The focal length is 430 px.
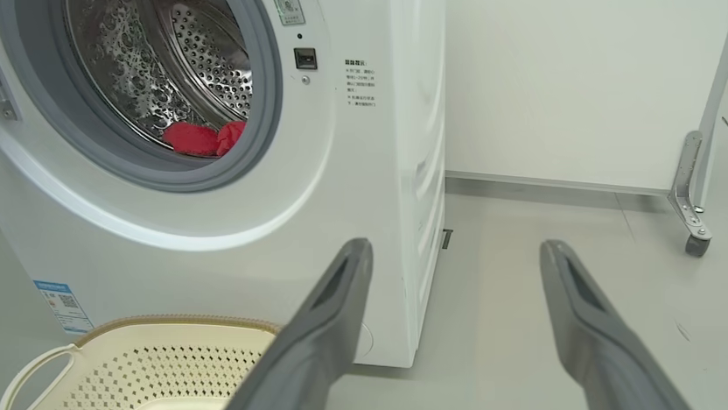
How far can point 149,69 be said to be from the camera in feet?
2.541

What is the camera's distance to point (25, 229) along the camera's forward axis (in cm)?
63.6

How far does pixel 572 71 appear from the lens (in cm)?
84.9

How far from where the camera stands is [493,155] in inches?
39.31

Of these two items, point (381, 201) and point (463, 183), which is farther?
point (463, 183)

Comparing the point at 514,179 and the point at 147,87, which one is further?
the point at 514,179

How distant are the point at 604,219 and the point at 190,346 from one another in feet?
2.887

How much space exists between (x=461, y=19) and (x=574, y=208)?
526 mm

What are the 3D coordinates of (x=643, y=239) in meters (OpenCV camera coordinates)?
(0.619, 0.077, 0.864)

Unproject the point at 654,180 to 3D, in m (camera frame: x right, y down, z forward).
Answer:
(0.677, -0.057, 0.907)

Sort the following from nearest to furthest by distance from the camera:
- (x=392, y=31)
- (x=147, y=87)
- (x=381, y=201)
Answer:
1. (x=392, y=31)
2. (x=381, y=201)
3. (x=147, y=87)

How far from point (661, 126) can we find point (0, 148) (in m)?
1.117

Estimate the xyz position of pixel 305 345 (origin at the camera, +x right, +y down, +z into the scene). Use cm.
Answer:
(-0.9, 2.3, 7.2)

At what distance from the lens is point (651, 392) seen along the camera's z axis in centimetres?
5.9

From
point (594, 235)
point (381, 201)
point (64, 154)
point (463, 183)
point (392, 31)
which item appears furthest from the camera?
point (463, 183)

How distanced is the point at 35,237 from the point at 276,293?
0.338 m

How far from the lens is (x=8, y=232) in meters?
0.648

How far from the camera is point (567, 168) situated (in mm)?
958

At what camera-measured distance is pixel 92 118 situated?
58.7 centimetres

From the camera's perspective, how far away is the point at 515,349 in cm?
64.4

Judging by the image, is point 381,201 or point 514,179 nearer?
point 381,201

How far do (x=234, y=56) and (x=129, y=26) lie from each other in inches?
6.19

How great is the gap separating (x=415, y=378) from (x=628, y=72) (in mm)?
738
